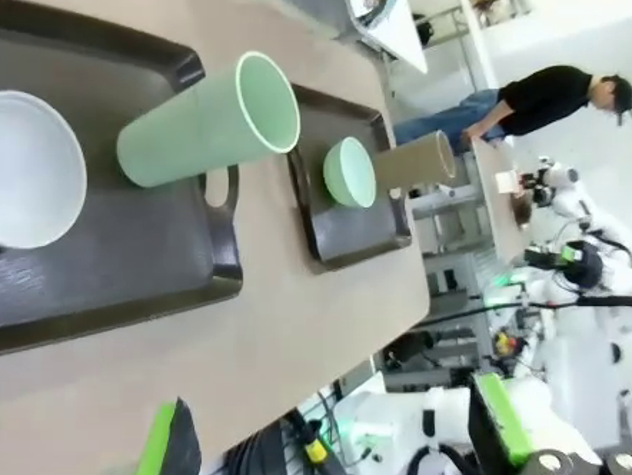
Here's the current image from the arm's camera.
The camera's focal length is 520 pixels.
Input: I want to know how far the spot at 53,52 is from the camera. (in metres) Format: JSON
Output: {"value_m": 0.439}
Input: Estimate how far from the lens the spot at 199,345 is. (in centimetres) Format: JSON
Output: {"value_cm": 59.8}
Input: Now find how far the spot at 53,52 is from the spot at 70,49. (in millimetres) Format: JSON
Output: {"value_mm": 23}
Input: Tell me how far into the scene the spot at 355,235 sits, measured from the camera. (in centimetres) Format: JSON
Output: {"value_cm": 101.6}
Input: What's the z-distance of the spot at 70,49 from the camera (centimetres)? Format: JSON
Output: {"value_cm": 45.9}
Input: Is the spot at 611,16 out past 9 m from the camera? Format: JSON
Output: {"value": false}
